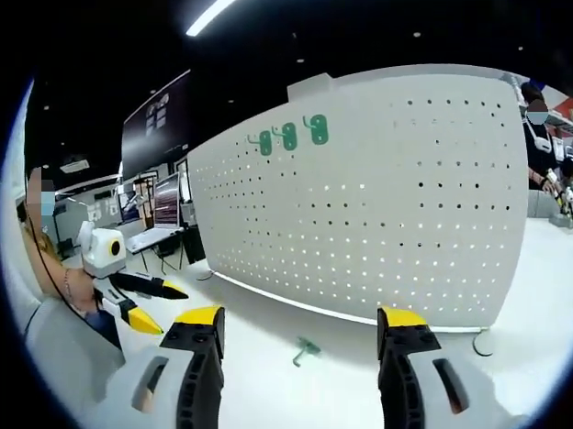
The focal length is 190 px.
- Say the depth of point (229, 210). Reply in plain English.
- In camera coordinates, point (229, 210) has a depth of 42.2 centimeters.
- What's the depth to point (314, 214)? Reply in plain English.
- The distance from the camera to point (314, 214) comes out to 29.4 centimeters.
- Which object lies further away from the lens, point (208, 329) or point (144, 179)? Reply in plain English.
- Between point (208, 329) and point (144, 179), the object deeper in the scene is point (144, 179).
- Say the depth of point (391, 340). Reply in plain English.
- Point (391, 340) has a depth from the camera of 6.3 centimeters.
